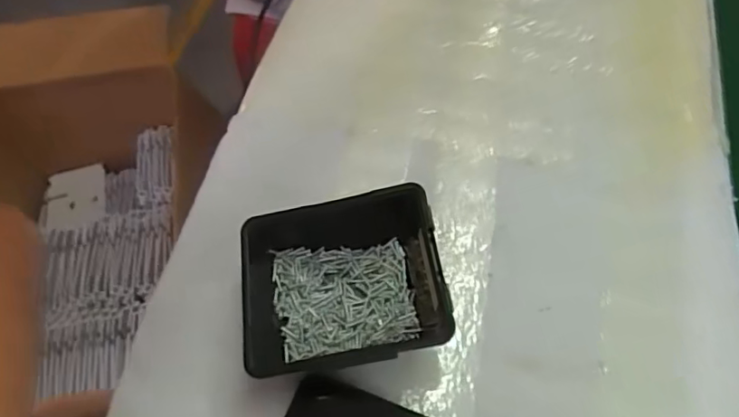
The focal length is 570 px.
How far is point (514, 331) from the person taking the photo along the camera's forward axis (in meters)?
0.43

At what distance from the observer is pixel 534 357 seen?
425 mm

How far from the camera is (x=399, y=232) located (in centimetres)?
46.1

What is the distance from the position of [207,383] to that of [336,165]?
0.22 metres

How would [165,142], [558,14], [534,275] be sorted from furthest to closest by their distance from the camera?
[165,142], [558,14], [534,275]

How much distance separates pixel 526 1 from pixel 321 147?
29.0cm

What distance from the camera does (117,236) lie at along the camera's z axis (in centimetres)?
113.7

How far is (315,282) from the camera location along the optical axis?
0.45 metres

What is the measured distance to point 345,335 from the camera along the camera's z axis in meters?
0.43

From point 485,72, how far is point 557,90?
0.07 meters

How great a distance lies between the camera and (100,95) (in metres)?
1.15

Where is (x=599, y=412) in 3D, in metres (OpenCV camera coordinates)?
(0.162, 0.143, 0.401)

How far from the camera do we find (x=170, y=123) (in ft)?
4.03

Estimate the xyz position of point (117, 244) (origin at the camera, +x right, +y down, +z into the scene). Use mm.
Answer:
(-501, 72, 1126)

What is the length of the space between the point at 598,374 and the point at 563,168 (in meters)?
0.18

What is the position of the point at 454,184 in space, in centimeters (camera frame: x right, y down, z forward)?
(7.7, -2.1, 51.5)

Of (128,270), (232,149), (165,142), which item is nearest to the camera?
(232,149)

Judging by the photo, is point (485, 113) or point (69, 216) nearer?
point (485, 113)

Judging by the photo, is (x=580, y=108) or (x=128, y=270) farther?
(x=128, y=270)

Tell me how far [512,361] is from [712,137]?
28.4 cm

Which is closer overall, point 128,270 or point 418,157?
point 418,157

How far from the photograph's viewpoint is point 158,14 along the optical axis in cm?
118.8

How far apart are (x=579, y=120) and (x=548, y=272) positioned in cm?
16.5
